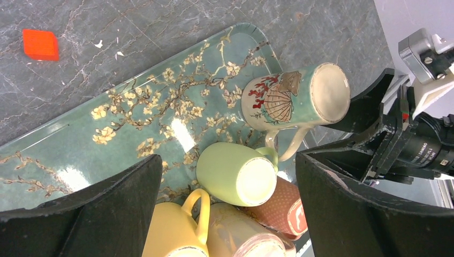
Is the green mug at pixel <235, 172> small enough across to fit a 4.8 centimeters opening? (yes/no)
no
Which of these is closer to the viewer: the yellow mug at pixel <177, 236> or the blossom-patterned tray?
the yellow mug
